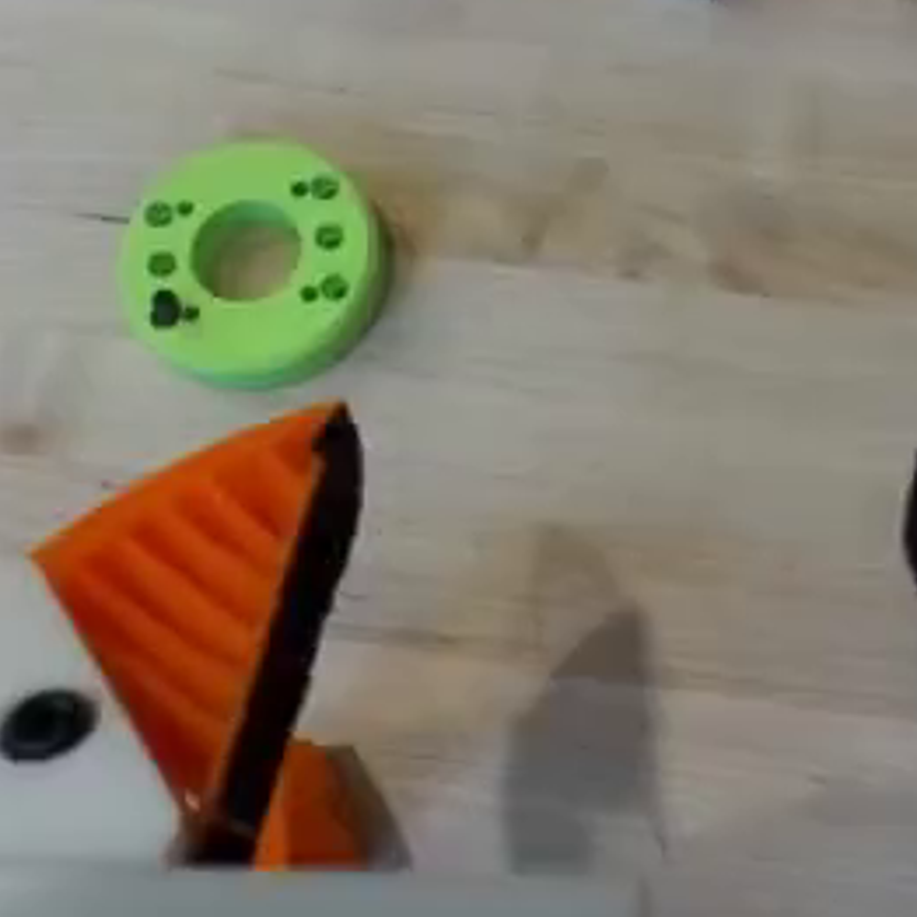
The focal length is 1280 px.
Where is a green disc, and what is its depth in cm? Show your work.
Position in the image: (236, 194)
Opposite edges: (120, 266), (386, 266)
Apparent size = 386 - 120 = 266 px
Actual size ≈ 9.0 cm
Distance from the camera = focal length * actual size / apparent size = 1280 * 9.0 / 266 = 43.3 cm
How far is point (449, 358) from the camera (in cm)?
44.0
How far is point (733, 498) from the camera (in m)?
0.421
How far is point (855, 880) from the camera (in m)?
0.382
